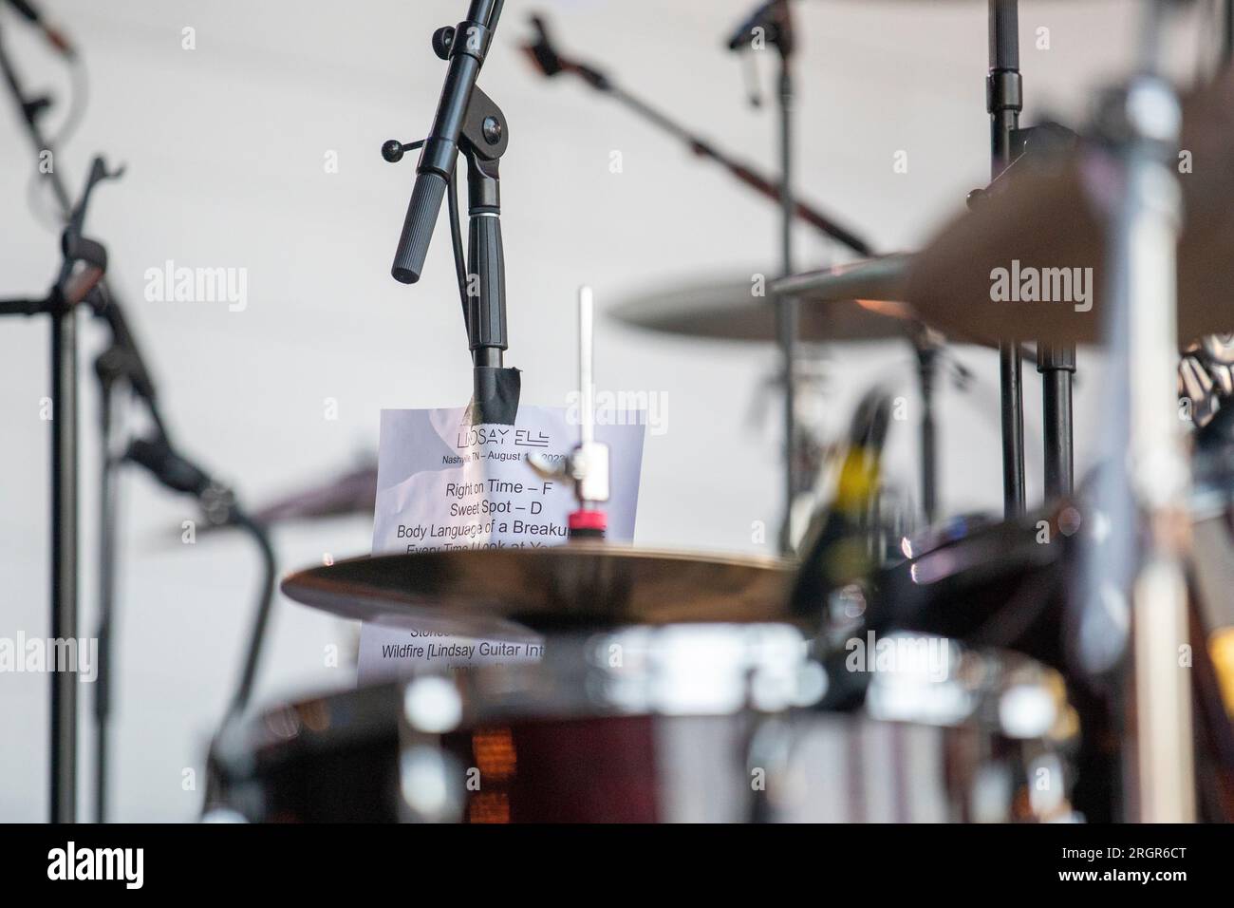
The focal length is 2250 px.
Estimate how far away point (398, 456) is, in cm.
161.1
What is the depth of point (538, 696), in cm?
145.0
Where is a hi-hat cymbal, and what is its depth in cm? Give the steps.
Pixel: (546, 587)
Edge pixels: (283, 587), (786, 587)
Size in pixels = 786 − 283 = 503 px
Physical size ≈ 34.0 cm
Distance = focal length × physical size / size in pixels = 2250 × 34.0 / 503 = 152.1 cm
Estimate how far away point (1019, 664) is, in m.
1.407
